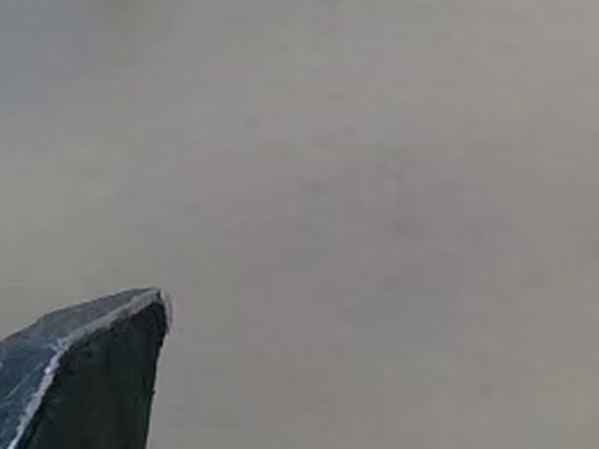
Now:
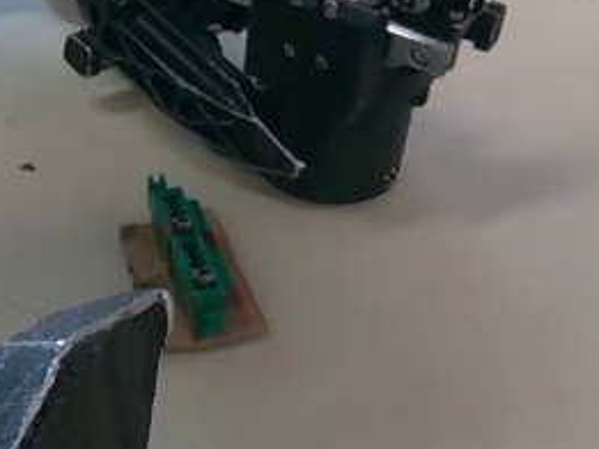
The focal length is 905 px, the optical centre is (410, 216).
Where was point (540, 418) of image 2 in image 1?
[389, 10]
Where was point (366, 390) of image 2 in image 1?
out of view
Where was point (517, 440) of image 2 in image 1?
[361, 24]
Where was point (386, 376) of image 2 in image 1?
out of view
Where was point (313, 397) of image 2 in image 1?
out of view
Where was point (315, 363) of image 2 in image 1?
out of view
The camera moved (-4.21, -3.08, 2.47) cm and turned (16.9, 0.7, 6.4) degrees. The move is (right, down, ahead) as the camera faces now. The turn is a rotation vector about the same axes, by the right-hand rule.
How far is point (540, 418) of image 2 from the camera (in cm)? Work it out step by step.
Same point in image 1: (389, 10)
Lens distortion: small
Without the rotation = (389, 10) rotated by (-16.9, -0.7, -6.4) degrees = (371, 284)
Disparity in x = 371 - 540 = -169 px
Pixels from centre = 371 - 410 = -39 px
Depth = (focal length · move right - pixels from centre · move ahead) / disparity = (905 · (-4.21) - (-39) · 2.47) / (-169) = (-3810.05 - (-96.33)) / (-169) = -3713.72 / (-169) = 22.0 cm
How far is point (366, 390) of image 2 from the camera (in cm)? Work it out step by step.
Same point in image 1: out of view, so can't triangulate
Depth by eye ≈ 21.6 cm
